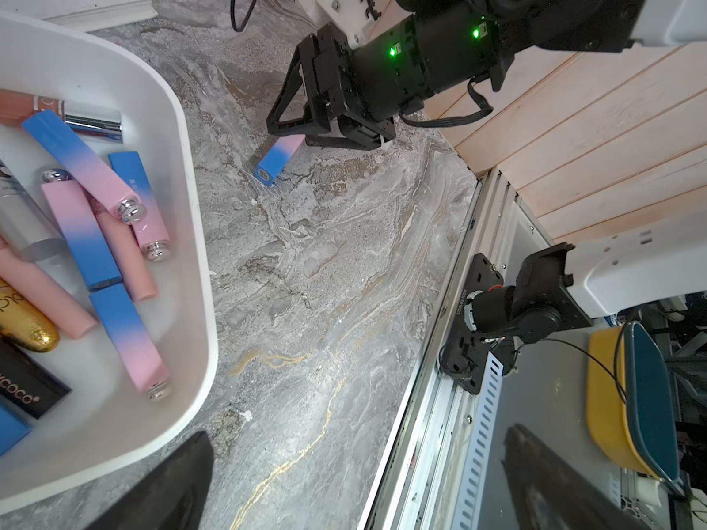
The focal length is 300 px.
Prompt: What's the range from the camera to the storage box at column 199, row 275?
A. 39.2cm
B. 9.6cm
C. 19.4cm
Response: C.

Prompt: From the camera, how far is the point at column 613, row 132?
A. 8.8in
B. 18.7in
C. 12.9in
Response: B.

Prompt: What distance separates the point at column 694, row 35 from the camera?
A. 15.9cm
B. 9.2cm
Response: A.

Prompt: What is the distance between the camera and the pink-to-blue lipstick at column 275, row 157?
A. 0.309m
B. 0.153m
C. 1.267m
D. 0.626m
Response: A.

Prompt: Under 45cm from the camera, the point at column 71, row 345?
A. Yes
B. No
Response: A.

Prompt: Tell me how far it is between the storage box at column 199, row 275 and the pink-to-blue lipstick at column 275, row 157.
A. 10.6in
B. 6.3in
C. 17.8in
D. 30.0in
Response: B.

